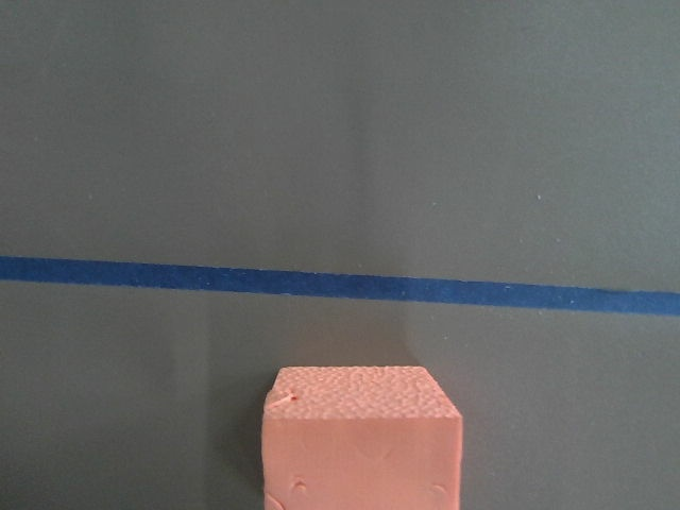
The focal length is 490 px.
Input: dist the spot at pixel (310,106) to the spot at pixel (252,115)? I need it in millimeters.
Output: 24 mm
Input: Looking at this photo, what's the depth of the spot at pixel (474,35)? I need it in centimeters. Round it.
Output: 20 cm
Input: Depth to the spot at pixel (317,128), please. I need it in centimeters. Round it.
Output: 20 cm
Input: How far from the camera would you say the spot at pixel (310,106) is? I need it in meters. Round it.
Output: 0.20 m
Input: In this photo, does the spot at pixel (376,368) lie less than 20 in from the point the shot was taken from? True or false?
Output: true
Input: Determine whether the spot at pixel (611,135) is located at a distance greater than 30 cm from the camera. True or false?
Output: false
